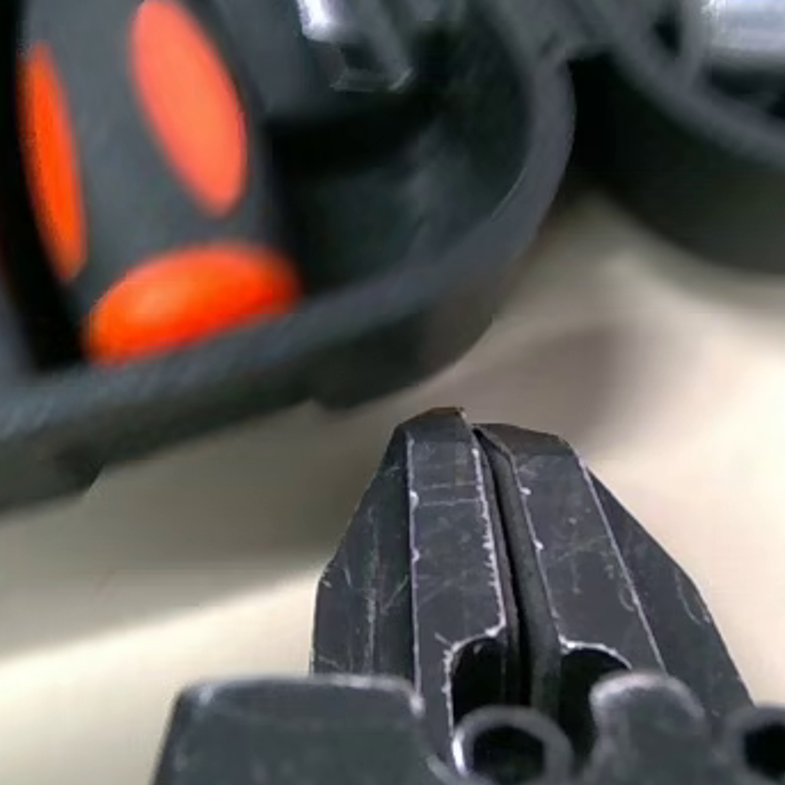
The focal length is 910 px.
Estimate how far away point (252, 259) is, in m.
0.094
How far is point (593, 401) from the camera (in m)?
0.112
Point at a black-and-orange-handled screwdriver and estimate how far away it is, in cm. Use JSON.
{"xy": [140, 147], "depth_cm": 9.9}
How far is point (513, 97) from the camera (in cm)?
10.5
